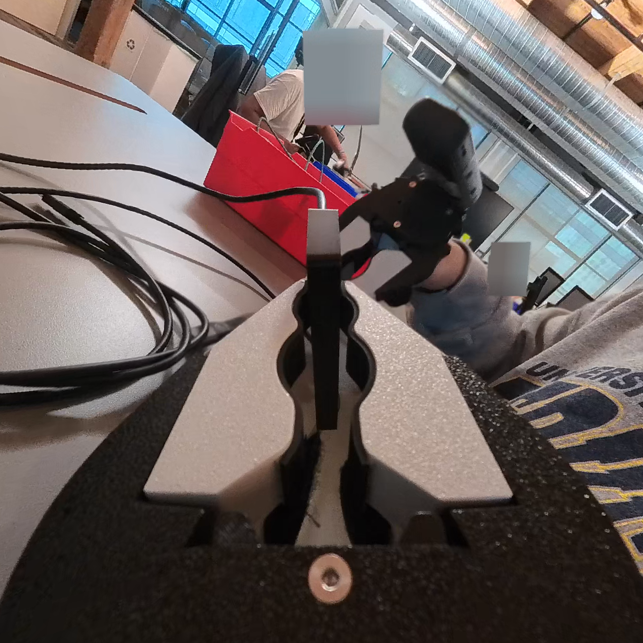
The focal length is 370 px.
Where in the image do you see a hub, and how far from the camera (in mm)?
(323,309), 123 mm

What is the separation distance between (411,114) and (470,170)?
2.54 inches

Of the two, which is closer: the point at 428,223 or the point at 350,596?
the point at 350,596

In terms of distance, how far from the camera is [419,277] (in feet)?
0.958

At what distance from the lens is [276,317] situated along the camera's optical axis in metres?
0.109

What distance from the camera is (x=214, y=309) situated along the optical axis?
285 millimetres

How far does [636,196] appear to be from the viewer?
183.48 inches

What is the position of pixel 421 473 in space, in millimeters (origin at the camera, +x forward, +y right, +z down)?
(67, 18, 28)

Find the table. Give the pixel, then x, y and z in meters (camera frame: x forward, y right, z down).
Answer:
(27,309), at (0.179, -0.141, -0.006)

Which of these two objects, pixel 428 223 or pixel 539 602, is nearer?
pixel 539 602

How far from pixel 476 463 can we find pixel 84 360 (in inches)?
6.96

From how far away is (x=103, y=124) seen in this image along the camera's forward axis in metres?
0.467

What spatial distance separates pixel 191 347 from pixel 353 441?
0.161 m

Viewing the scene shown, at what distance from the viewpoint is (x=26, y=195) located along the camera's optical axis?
0.821 feet

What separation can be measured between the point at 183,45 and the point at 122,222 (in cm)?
481.4

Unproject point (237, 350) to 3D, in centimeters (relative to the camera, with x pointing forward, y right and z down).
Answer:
(9.7, -2.2, 0.8)

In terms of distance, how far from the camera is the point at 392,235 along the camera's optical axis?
314mm

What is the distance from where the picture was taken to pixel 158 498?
6.4 centimetres
